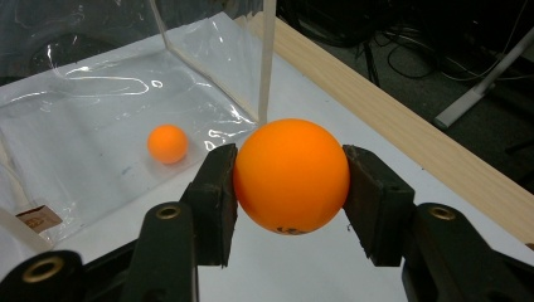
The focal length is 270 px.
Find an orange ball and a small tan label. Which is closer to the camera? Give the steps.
Orange ball: pixel (168, 137), depth ≈ 27.0 cm
Small tan label: pixel (39, 218), depth ≈ 20.6 cm
Depths: 20.6 < 27.0
Closer to the camera: small tan label
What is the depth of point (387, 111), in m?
0.40
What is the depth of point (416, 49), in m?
1.58
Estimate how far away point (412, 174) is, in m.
0.31
